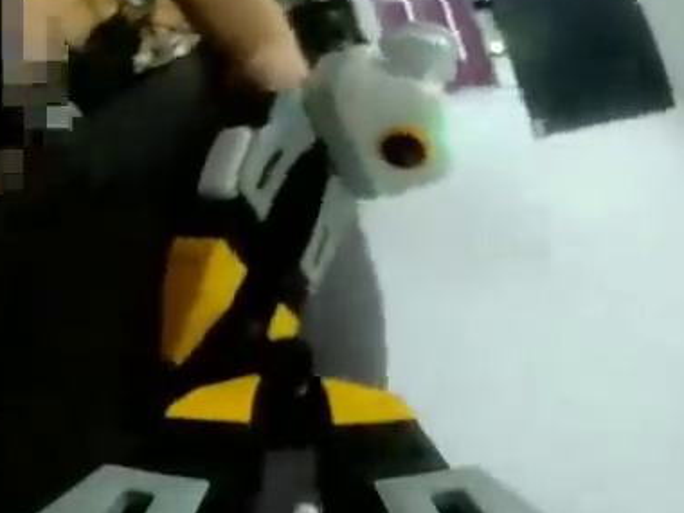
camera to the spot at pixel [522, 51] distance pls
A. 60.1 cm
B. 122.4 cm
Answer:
A. 60.1 cm
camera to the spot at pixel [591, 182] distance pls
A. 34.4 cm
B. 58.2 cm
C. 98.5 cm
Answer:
C. 98.5 cm
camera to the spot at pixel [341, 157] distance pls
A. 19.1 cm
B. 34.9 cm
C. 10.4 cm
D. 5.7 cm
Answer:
A. 19.1 cm
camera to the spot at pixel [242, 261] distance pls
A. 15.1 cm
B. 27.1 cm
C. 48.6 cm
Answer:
A. 15.1 cm
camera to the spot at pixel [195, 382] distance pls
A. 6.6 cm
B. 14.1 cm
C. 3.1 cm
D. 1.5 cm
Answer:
B. 14.1 cm
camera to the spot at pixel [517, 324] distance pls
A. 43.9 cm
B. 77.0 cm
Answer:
B. 77.0 cm
